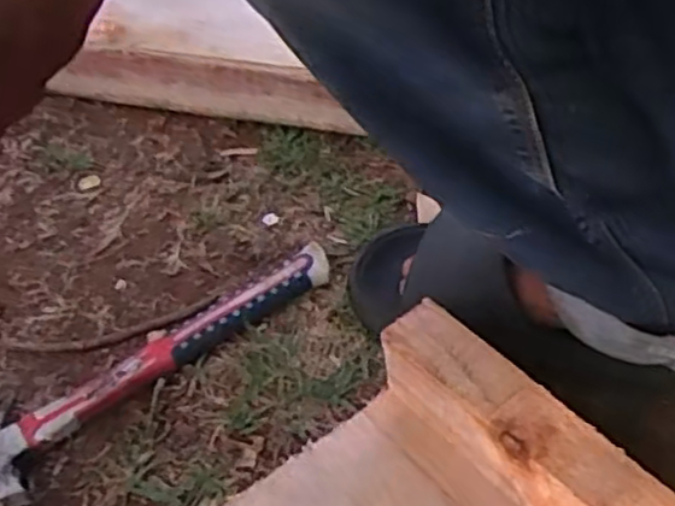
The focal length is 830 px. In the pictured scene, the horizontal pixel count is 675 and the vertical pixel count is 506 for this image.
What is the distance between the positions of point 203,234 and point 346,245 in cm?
11.6

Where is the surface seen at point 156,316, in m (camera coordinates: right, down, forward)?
(-0.134, 0.048, 0.629)

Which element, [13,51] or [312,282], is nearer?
[13,51]

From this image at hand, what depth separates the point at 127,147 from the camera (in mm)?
759

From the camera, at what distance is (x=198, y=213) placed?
2.272ft

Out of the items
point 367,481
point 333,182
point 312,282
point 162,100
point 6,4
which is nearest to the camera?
point 6,4

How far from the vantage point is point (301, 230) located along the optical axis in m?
0.667

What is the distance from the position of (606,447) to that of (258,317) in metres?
0.276

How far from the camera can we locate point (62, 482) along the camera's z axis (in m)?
0.541

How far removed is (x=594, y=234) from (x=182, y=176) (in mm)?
414

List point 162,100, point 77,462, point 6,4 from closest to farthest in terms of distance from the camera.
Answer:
1. point 6,4
2. point 77,462
3. point 162,100

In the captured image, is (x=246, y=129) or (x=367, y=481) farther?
(x=246, y=129)

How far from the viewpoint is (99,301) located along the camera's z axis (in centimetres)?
64.1

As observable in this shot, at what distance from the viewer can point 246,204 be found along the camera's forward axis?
2.274ft

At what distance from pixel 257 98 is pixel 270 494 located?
0.389 m

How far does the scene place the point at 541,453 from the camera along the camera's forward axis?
1.336ft

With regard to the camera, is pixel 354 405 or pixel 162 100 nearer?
pixel 354 405

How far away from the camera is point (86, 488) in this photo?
0.536 meters

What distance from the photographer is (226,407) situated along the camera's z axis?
55.9 cm

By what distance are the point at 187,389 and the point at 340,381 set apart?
10.5cm

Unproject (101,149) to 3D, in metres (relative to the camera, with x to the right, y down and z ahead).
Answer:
(-0.208, -0.091, 0.764)

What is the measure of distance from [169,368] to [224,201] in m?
0.170

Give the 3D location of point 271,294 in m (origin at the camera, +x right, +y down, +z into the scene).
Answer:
(-0.047, 0.030, 0.601)
